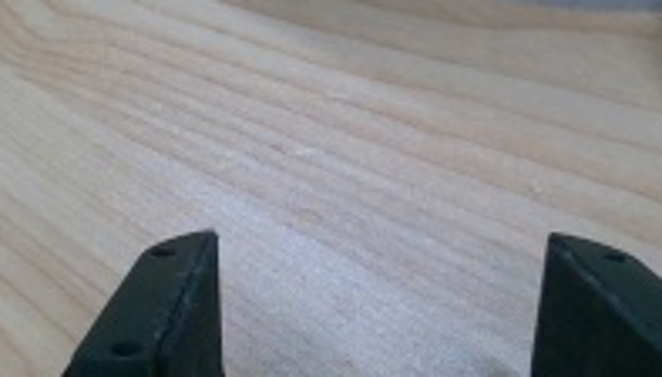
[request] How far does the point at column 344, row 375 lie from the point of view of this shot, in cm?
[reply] 11.3 cm.
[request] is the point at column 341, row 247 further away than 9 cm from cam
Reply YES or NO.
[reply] YES.
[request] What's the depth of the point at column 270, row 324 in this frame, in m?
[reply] 0.118 m.
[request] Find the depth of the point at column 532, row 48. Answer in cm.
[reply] 15.5 cm.
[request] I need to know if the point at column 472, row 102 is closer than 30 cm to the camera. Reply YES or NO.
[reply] YES.
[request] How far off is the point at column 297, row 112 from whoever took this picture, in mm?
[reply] 146 mm.
